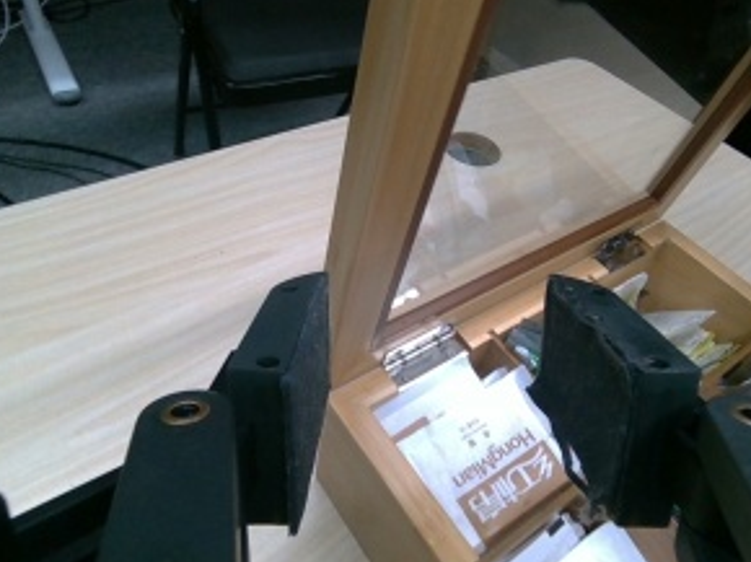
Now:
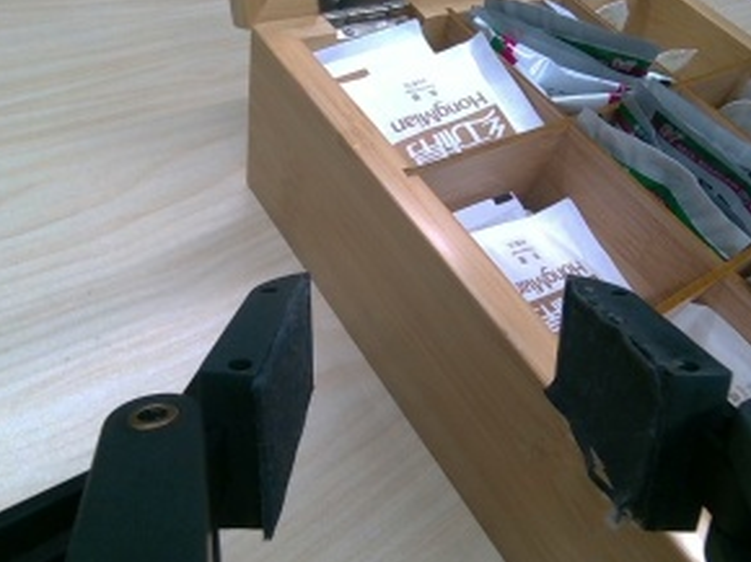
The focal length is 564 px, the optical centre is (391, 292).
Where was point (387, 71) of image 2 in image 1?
[443, 414]
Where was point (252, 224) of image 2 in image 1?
[324, 524]
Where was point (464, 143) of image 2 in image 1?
[519, 490]
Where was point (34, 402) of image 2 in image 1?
out of view
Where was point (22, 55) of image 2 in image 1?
[107, 354]
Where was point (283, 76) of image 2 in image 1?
[357, 448]
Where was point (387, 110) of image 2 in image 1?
[447, 464]
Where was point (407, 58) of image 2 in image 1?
[460, 394]
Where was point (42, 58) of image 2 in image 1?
[125, 354]
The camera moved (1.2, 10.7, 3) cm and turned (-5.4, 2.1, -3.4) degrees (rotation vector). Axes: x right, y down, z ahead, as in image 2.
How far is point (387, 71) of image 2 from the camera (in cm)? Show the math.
Match in image 1: (443, 414)
Lens distortion: small
Without the rotation = (443, 414) rotated by (5.4, -2.1, 3.4) degrees = (416, 361)
Parallax in y = 361 − 71 = 290 px
Pixels from centre = 361 − 292 = 69 px
Depth = (focal length × move down − pixels from centre × move ahead) / parallax = (564 × 10.7 − 69 × 3) / 290 = (6034.8 − 207) / 290 = 5827.8 / 290 = 20.1 cm
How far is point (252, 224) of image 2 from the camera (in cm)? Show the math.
Match in image 1: (324, 524)
Lens distortion: small
Without the rotation = (324, 524) rotated by (5.4, -2.1, 3.4) degrees = (294, 460)
Parallax in y = 460 − 224 = 236 px
Pixels from centre = 460 − 292 = 168 px
Depth = (focal length × move down − pixels from centre × move ahead) / parallax = (564 × 10.7 − 168 × 3) / 236 = (6034.8 − 504) / 236 = 5530.8 / 236 = 23.4 cm
